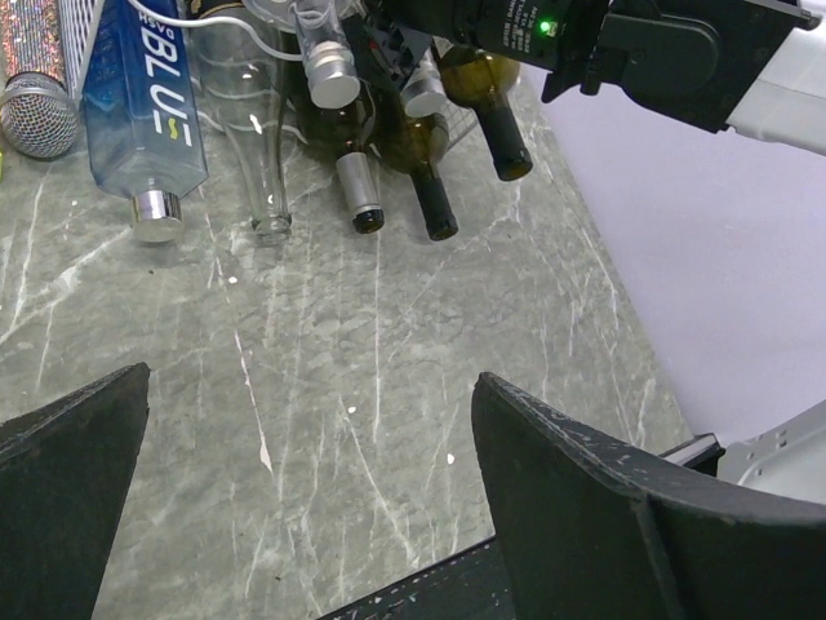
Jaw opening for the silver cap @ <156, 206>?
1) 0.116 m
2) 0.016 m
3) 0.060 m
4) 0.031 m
4) 0.031 m
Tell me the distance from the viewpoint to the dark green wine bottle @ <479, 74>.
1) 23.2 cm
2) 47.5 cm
2) 47.5 cm
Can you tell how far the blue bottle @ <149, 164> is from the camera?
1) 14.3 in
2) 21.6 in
1) 14.3 in
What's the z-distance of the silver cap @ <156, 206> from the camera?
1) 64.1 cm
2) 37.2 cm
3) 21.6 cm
2) 37.2 cm
